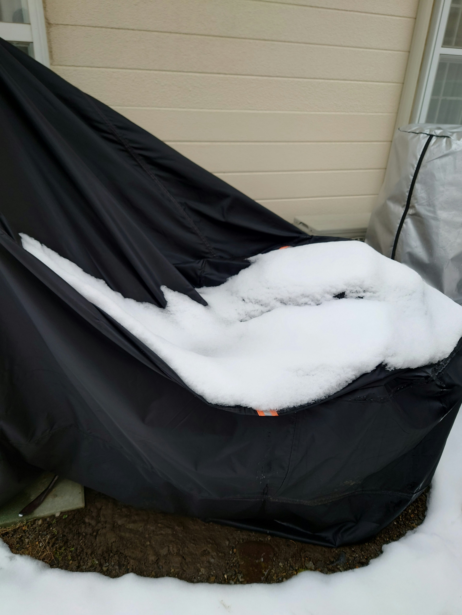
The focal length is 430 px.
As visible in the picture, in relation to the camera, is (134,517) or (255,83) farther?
(255,83)

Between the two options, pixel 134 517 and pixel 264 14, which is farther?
pixel 264 14

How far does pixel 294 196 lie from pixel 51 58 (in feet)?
3.64

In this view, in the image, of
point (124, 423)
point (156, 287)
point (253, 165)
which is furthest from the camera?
point (253, 165)

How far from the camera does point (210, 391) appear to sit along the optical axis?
983 mm

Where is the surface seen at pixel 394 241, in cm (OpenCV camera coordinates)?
(60, -24, 158)

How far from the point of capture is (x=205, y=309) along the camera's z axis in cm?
133

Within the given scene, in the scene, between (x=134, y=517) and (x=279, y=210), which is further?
(x=279, y=210)

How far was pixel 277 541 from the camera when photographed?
4.15 feet

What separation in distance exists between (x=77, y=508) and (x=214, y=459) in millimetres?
520

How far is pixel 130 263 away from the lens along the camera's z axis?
123 centimetres

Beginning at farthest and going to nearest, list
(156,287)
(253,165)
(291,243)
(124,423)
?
(253,165) → (291,243) → (156,287) → (124,423)

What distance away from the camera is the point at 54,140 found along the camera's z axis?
1.09 meters

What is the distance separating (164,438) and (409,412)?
624 millimetres

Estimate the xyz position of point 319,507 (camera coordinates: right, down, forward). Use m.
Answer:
(0.24, 0.55, 1.20)

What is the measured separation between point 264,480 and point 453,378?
56 cm

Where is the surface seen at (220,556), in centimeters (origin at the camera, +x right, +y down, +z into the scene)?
(-3, 70, 121)

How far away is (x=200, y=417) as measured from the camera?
1.07 meters

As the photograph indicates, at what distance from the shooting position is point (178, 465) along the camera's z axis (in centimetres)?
109

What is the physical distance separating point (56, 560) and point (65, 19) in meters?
1.69

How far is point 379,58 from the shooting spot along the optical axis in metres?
1.91

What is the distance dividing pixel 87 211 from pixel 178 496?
2.68ft

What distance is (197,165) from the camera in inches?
55.3
